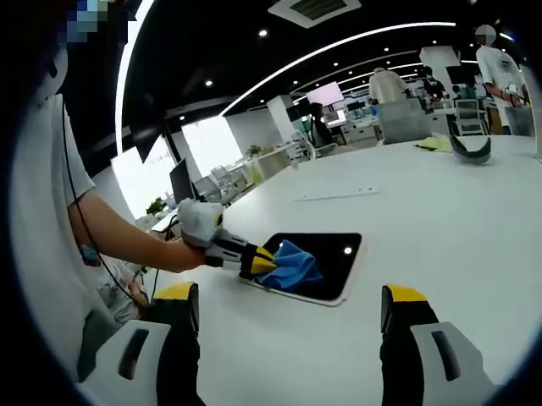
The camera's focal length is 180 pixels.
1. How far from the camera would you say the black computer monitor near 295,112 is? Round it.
379 cm
